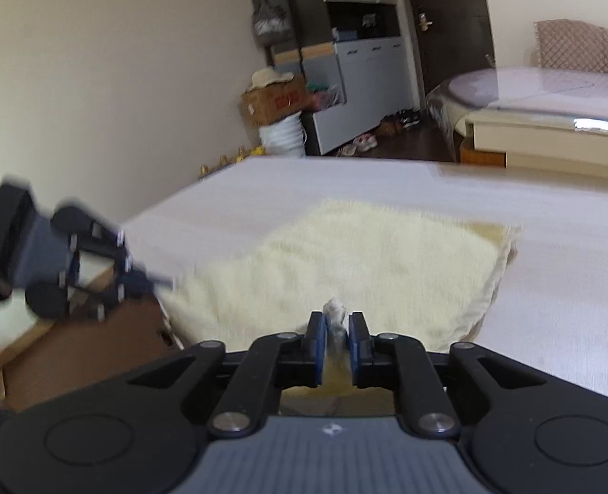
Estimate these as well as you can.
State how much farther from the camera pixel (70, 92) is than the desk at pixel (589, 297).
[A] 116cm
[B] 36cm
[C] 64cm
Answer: A
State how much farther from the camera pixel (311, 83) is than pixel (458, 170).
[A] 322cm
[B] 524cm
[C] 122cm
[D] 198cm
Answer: D
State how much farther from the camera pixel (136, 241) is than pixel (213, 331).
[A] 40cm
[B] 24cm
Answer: B
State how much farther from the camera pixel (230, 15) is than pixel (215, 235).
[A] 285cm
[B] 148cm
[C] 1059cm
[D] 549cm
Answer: B
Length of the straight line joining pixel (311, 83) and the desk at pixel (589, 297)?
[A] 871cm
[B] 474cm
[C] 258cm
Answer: C
